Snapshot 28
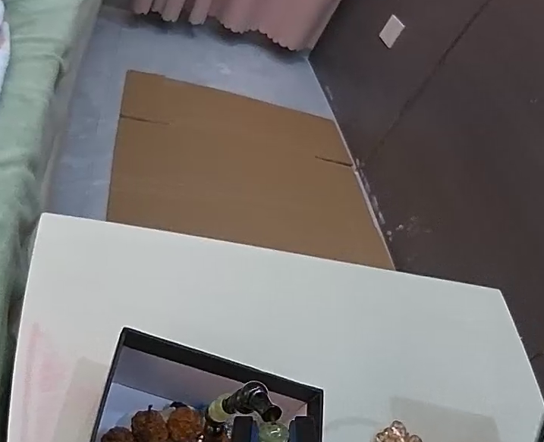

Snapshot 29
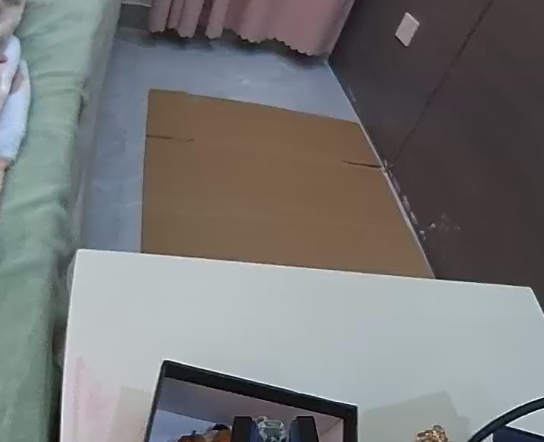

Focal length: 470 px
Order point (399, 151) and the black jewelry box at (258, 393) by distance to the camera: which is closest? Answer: It's the black jewelry box at (258, 393).
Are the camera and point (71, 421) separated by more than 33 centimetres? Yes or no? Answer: No.
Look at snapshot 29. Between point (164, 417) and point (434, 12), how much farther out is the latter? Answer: Depth difference is 94.9 centimetres.
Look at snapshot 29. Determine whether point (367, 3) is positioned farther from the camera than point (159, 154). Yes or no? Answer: Yes.
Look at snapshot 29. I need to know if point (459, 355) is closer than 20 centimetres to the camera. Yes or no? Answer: No.
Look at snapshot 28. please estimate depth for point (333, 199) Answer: Point (333, 199) sits about 123.1 centimetres away.
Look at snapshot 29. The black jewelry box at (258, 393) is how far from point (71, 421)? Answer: Straight line: 10.9 centimetres.
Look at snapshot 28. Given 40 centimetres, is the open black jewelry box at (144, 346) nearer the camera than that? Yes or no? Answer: Yes.
